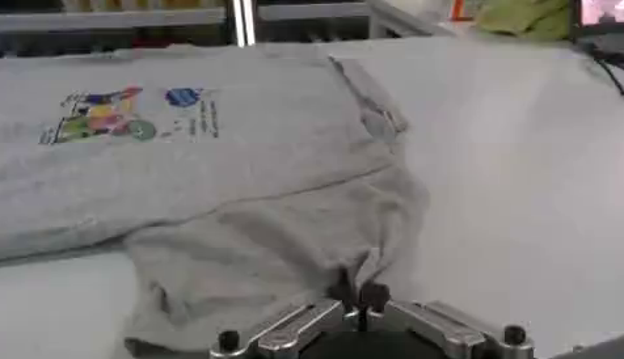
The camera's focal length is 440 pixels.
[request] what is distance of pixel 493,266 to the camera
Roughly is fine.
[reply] 299 millimeters, roughly.
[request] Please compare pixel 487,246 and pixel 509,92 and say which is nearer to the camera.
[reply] I'd say pixel 487,246.
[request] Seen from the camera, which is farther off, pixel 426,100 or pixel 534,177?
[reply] Pixel 426,100 is further.
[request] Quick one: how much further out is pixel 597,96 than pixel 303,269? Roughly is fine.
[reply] About 246 millimeters.
